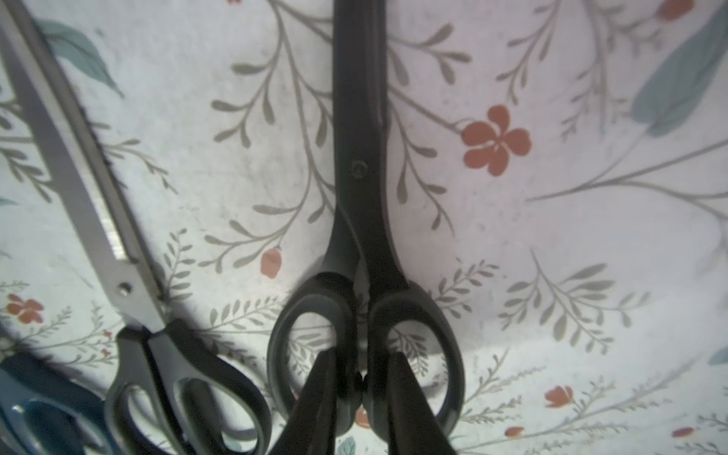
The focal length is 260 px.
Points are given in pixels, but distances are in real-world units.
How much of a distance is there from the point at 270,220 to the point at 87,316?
87 millimetres

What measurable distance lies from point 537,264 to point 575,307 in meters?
0.023

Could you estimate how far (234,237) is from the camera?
0.087 m

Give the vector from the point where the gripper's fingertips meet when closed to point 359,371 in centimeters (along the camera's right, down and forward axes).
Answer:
(-0.1, 0.4, 0.5)

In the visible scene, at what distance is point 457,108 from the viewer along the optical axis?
0.072m

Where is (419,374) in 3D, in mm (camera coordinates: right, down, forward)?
(24, 58, 105)

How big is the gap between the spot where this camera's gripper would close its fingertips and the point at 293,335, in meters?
0.029

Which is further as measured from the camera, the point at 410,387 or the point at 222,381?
the point at 222,381

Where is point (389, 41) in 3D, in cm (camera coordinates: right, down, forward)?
(0.8, -4.5, 6.7)

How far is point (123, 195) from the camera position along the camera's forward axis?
8.3 centimetres

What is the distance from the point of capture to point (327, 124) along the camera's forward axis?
0.244 ft

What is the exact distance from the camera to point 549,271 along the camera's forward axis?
8.7 cm

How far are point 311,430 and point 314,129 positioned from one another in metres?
0.074

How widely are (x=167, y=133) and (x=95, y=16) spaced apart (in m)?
0.030

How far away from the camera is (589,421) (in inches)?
4.34

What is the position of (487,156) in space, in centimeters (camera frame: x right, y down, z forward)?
(3.8, -1.8, 7.6)

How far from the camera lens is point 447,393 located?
0.095 metres

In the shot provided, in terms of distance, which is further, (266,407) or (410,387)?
(266,407)

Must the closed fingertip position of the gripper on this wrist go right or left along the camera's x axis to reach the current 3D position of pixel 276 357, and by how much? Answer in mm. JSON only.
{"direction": "left", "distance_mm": 33}

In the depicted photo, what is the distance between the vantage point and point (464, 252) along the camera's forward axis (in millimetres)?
86

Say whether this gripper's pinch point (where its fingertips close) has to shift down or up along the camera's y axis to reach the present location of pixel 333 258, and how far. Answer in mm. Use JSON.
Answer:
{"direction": "up", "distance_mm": 39}

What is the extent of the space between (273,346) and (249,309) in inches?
0.63

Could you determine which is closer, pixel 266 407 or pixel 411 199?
pixel 411 199

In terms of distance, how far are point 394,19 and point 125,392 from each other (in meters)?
0.161

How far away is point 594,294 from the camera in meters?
0.090
